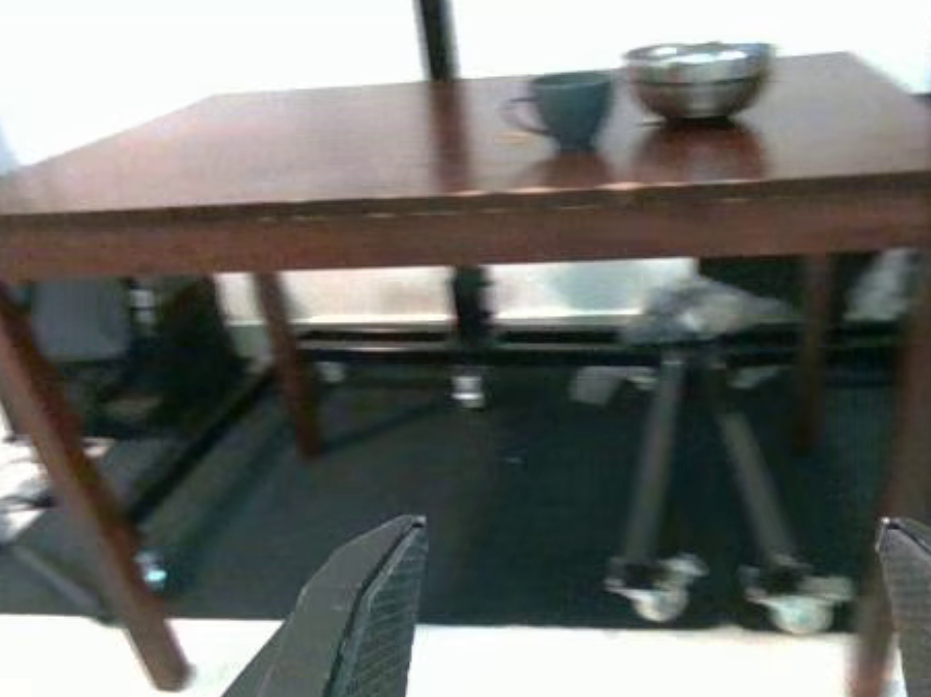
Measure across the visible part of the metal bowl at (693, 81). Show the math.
True size ≈ 13.6 cm
Opposite edges: (627, 79), (764, 84)
Size in the image = √((764 - 627)² + (84 - 79)²) = 137 px
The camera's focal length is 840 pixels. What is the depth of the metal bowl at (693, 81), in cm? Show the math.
Depth = focal length × true size / size in the image = 840 × 13.6 / 137 = 83.4 cm
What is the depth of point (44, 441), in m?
0.90
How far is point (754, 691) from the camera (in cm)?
104.3
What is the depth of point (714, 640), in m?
1.12
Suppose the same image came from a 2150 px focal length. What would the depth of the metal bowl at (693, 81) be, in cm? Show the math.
Depth = focal length × true size / size in the image = 2150 × 13.6 / 137 = 213.4 cm
